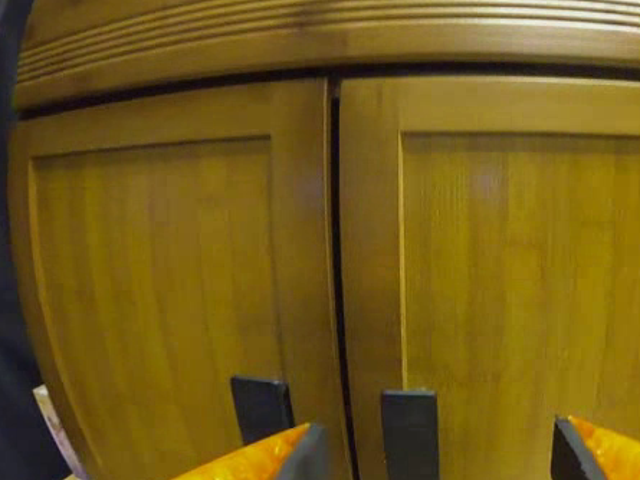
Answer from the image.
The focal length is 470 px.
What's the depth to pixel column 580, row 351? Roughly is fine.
21 centimeters

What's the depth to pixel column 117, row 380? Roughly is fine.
31 centimeters

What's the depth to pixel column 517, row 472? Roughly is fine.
24 centimeters

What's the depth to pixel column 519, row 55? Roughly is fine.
20 centimeters

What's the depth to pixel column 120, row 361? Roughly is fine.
31 centimeters

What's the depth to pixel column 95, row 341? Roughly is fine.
31 centimeters

